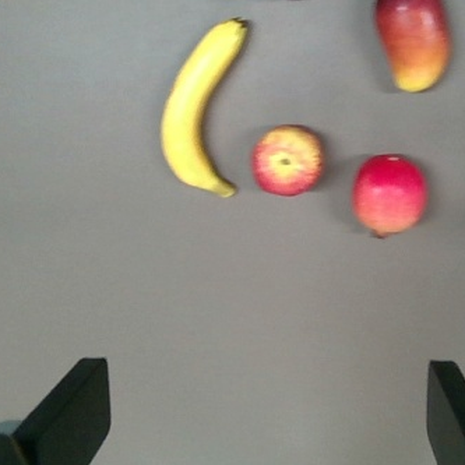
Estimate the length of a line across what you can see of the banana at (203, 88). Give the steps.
Real size: about 16.6 cm
Opposite edges: (195, 186), (208, 30)
Size in the image = sqrt((208 - 195)^2 + (186 - 30)^2) = 157 px
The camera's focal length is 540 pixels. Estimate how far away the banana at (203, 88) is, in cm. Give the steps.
Distance = focal length * real size / size in the image = 540 * 16.6 / 157 = 57.1 cm
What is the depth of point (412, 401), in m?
0.65
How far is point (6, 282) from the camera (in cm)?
67.6
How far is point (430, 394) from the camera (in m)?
0.15
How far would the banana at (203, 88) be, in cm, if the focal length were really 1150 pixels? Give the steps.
Distance = focal length * real size / size in the image = 1150 * 16.6 / 157 = 121.6 cm
